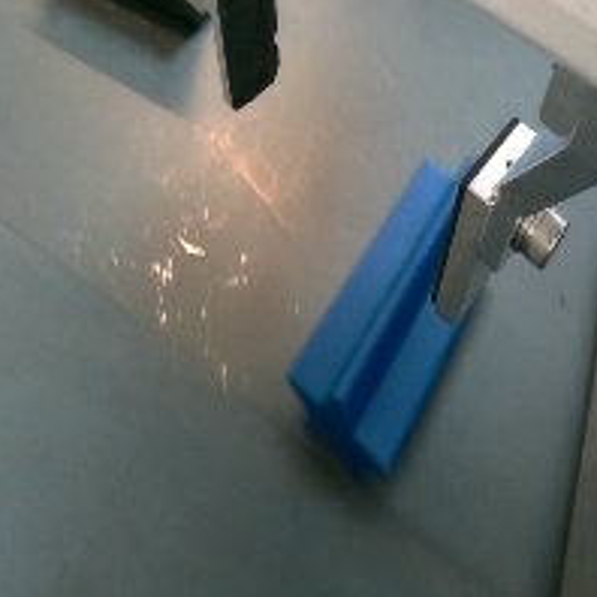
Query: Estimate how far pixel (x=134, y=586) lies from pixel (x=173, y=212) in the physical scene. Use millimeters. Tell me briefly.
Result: Between pixel (x=173, y=212) and pixel (x=134, y=586), the distance is 148 mm.
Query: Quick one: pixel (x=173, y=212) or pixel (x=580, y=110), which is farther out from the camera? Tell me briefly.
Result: Comparing pixel (x=580, y=110) with pixel (x=173, y=212), the object at greater depth is pixel (x=173, y=212).
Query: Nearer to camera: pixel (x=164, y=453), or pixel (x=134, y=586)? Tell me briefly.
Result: Of pixel (x=164, y=453) and pixel (x=134, y=586), the one in front from the camera's view is pixel (x=134, y=586).
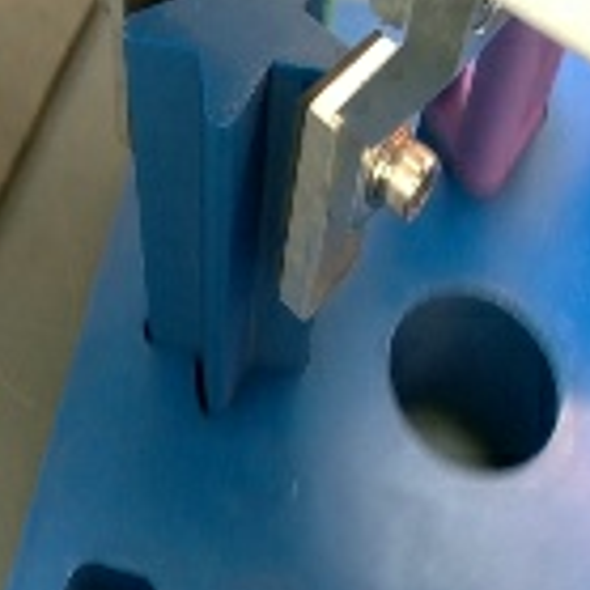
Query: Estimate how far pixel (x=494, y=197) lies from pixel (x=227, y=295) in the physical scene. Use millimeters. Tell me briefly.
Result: Between pixel (x=227, y=295) and pixel (x=494, y=197), the distance is 103 mm.
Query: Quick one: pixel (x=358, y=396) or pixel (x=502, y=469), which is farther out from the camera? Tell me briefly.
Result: Comparing pixel (x=502, y=469) with pixel (x=358, y=396), the object at greater depth is pixel (x=502, y=469).
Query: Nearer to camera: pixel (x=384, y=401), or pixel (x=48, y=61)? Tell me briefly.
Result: Of pixel (x=384, y=401) and pixel (x=48, y=61), the one in front from the camera's view is pixel (x=384, y=401).
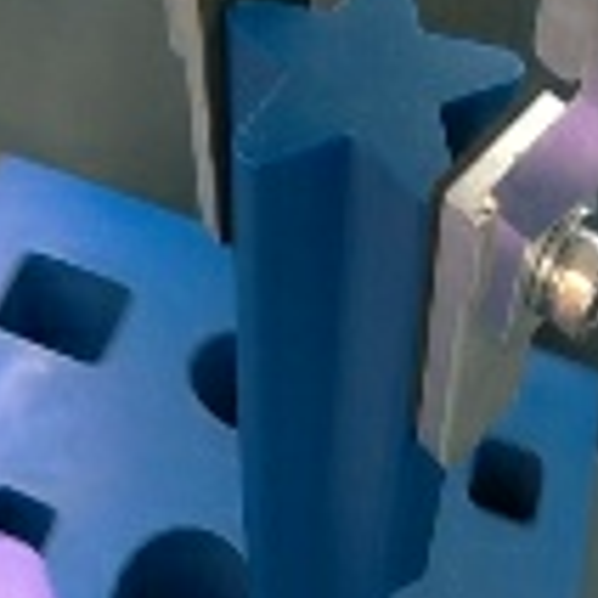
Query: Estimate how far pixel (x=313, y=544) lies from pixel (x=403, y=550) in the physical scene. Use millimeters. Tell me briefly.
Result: Between pixel (x=403, y=550) and pixel (x=313, y=544), the distance is 19 mm.
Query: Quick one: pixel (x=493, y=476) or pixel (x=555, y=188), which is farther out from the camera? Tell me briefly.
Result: Comparing pixel (x=555, y=188) with pixel (x=493, y=476), the object at greater depth is pixel (x=493, y=476).
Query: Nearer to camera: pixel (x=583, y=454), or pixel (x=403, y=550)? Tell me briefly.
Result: Of pixel (x=583, y=454) and pixel (x=403, y=550), the one in front from the camera's view is pixel (x=403, y=550).
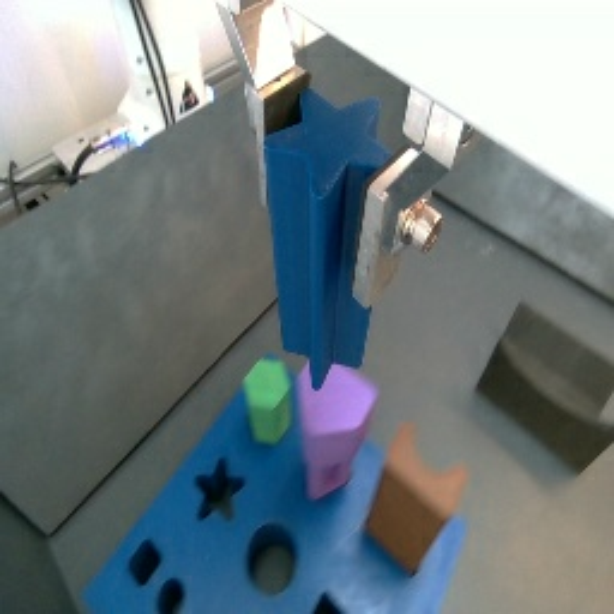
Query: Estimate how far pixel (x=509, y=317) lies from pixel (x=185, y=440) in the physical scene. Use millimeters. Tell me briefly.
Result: Between pixel (x=185, y=440) and pixel (x=509, y=317), the distance is 435 mm.
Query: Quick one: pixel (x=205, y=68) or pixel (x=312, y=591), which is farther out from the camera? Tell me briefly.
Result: Comparing pixel (x=312, y=591) with pixel (x=205, y=68), the object at greater depth is pixel (x=205, y=68).
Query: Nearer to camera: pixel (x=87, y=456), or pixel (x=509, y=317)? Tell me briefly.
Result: Of pixel (x=87, y=456) and pixel (x=509, y=317), the one in front from the camera's view is pixel (x=87, y=456).
